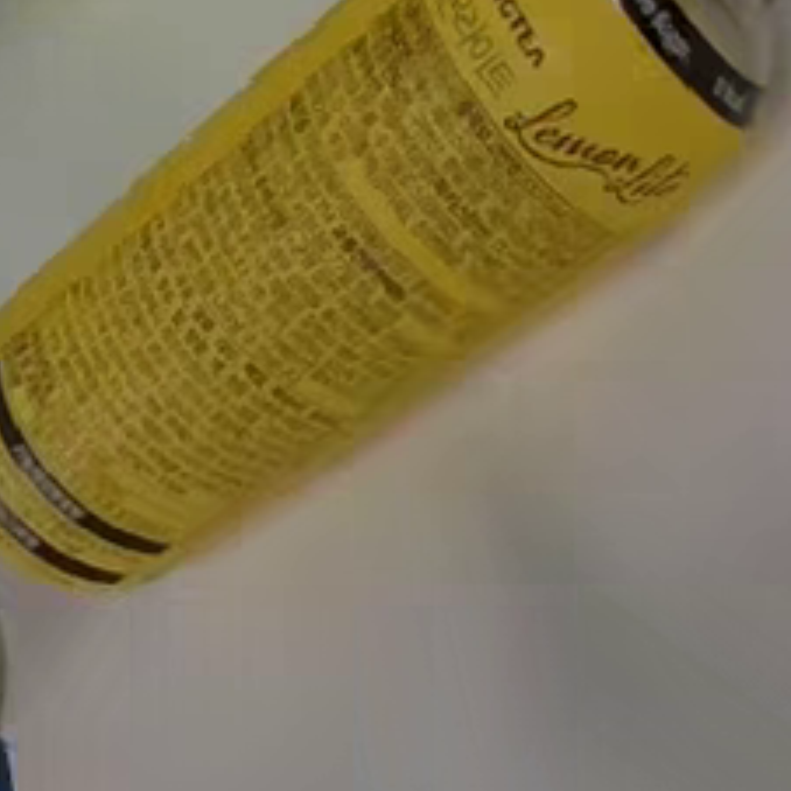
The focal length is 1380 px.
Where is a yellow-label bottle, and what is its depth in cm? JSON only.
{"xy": [540, 75], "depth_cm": 20.1}
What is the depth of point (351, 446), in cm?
26.5
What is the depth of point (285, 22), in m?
0.319
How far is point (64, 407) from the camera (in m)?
0.246
